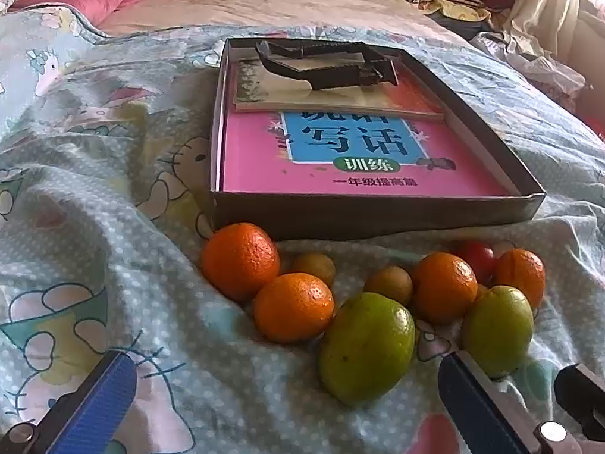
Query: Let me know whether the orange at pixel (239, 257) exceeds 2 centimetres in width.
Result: yes
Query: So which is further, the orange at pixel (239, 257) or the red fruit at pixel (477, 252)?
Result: the red fruit
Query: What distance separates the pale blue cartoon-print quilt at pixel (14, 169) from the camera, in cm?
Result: about 23.7 centimetres
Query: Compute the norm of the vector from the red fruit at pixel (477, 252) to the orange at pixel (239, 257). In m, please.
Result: about 0.146 metres
